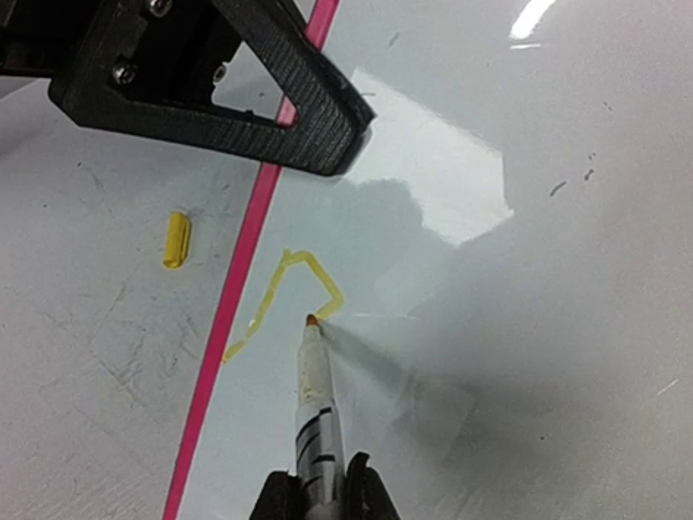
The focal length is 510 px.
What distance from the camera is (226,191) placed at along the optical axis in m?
0.378

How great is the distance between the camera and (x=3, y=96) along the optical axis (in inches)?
18.43

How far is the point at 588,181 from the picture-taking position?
10.7cm

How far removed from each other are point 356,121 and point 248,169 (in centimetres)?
28.7

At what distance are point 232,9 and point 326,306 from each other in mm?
83

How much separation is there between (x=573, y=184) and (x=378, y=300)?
5.8 centimetres

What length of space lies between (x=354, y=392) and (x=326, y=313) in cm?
2.5

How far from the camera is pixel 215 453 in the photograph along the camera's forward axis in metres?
0.171

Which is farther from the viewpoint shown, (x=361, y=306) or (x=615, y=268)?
(x=361, y=306)

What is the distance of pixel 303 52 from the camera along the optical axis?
0.118 meters

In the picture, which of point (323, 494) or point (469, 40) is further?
point (469, 40)

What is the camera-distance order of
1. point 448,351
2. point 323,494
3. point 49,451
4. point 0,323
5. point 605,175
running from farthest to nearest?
point 0,323
point 49,451
point 448,351
point 605,175
point 323,494

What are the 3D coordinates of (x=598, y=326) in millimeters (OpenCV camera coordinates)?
(61, 17, 113)

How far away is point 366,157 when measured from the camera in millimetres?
127

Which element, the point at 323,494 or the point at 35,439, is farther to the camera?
the point at 35,439

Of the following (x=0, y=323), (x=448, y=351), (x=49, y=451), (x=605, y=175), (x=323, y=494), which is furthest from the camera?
(x=0, y=323)

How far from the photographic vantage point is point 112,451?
25.5cm

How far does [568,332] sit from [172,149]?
0.372 metres

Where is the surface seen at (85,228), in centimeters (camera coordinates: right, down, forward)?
(-19.8, -2.3, 35.0)

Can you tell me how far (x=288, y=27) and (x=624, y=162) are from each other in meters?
0.088

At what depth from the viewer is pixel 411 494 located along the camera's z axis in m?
0.142

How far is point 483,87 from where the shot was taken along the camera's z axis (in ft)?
0.366

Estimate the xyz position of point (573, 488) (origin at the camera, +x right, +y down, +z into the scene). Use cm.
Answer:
(6.4, 6.4, 12.2)
